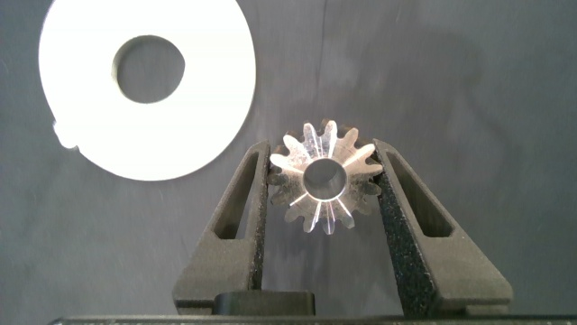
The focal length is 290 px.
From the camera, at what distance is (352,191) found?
10.5 cm

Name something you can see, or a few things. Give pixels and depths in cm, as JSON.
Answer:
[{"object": "disc", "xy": [208, 108], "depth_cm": 18.9}]

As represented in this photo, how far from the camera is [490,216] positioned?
19.3cm

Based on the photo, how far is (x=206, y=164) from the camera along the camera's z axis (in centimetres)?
19.6

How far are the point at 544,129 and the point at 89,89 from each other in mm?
298

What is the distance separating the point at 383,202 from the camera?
10.1 centimetres

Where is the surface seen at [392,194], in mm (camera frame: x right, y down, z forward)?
(31, 10, 91)

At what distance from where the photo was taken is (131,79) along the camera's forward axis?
19.3 centimetres

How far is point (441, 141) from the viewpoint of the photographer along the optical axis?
19.1 cm

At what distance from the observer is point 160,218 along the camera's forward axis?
19.9cm

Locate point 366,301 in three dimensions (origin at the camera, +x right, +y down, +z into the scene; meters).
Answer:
(0.050, 0.095, 0.199)

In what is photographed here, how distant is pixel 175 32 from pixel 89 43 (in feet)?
0.187

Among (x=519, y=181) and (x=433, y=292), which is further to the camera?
(x=519, y=181)

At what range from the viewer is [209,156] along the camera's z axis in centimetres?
19.0

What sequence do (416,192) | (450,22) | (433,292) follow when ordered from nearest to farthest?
(433,292) → (416,192) → (450,22)

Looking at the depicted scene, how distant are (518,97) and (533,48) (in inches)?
1.27

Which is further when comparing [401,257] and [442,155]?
[442,155]

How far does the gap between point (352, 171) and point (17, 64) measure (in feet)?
0.771
